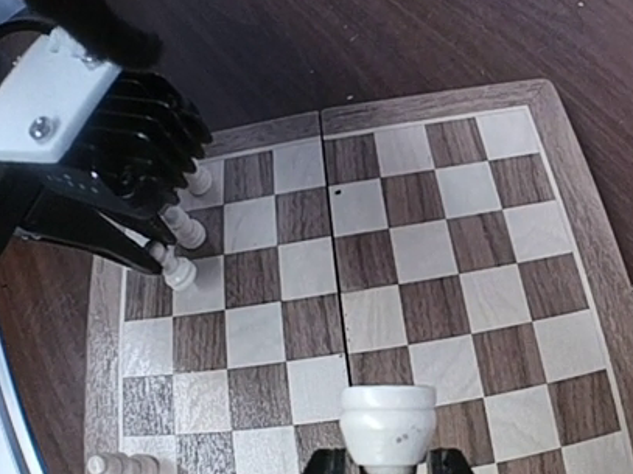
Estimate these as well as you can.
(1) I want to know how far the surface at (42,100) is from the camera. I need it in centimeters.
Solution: The surface at (42,100) sits about 12.8 cm away.
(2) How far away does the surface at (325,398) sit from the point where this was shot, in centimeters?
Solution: The depth is 23.5 cm.
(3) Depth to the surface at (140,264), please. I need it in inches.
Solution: The surface at (140,264) sits about 8.9 in away.
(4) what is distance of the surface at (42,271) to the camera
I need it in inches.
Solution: Roughly 12.9 in from the viewpoint.
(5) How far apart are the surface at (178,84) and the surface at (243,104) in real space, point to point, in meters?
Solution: Straight line: 0.063 m.
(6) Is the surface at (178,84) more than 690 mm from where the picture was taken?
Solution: No
